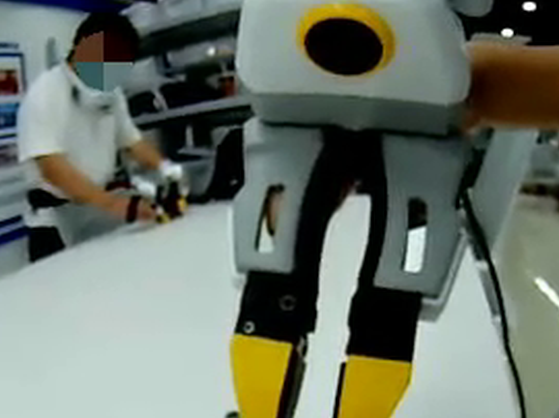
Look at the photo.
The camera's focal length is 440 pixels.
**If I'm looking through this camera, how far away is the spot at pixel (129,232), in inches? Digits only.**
55.8

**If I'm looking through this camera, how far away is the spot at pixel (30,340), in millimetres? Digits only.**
580

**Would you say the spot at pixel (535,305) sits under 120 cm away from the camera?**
no

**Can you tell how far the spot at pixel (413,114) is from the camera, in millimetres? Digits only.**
142

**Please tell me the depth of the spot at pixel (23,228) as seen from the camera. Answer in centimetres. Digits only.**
232.5

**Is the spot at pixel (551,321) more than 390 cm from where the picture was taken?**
no

